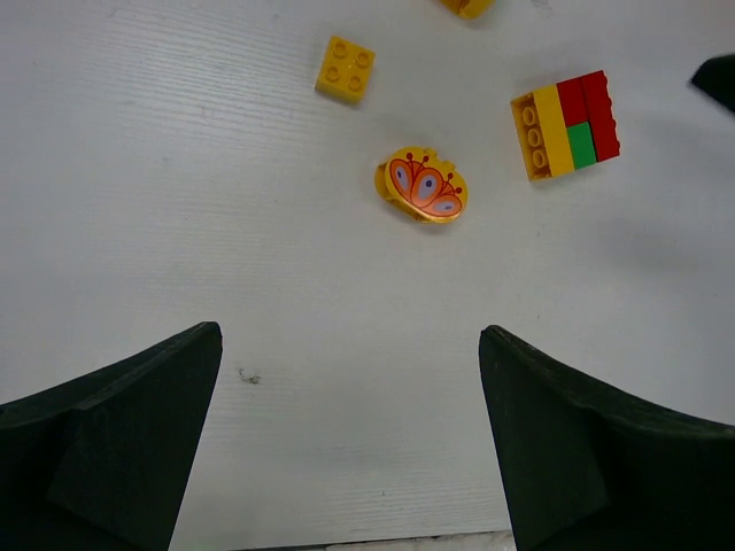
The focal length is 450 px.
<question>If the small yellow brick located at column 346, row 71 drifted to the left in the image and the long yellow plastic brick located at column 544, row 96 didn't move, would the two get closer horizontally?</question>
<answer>no</answer>
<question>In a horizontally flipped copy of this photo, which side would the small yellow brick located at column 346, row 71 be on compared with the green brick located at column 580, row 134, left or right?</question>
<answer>right</answer>
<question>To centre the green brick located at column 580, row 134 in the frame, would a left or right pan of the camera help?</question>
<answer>right</answer>
